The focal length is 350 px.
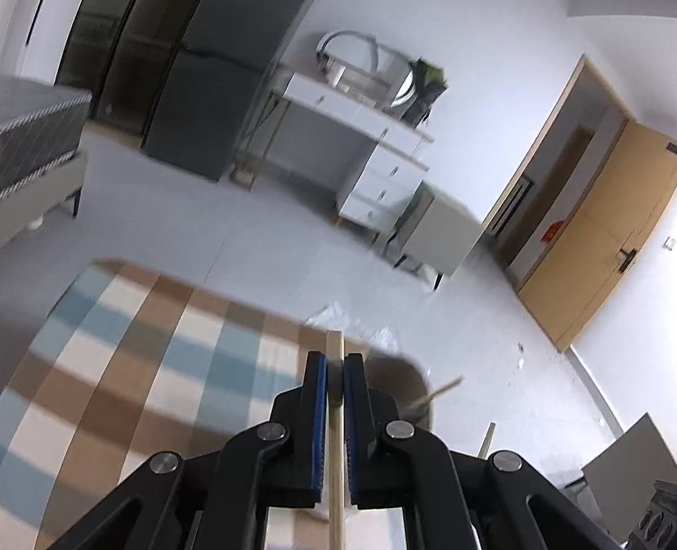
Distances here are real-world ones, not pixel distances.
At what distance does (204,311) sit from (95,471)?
0.993ft

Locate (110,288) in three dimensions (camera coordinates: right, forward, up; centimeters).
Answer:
(-33.7, 43.2, -1.9)

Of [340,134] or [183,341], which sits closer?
[183,341]

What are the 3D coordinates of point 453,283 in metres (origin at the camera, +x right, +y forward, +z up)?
(0.795, 2.308, -0.059)

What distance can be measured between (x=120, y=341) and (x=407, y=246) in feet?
5.545

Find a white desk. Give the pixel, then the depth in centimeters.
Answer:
[390,166], 185.5 centimeters

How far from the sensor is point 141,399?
334 millimetres

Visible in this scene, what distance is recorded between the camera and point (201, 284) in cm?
108.3

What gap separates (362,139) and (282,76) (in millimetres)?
805

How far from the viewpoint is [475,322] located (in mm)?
1962

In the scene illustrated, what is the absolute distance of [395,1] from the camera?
1648 mm

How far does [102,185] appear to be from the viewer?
1207mm

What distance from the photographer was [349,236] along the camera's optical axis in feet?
6.707

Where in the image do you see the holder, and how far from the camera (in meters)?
[398,385], 0.343 meters

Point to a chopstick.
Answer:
(336,486)

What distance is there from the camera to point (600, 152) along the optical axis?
2507mm

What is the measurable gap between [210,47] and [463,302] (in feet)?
6.814

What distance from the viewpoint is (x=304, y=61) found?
6.094 feet

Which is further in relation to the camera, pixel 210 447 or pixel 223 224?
pixel 223 224

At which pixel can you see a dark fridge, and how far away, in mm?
[244, 60], 1407 mm

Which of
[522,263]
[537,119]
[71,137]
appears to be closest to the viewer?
[71,137]
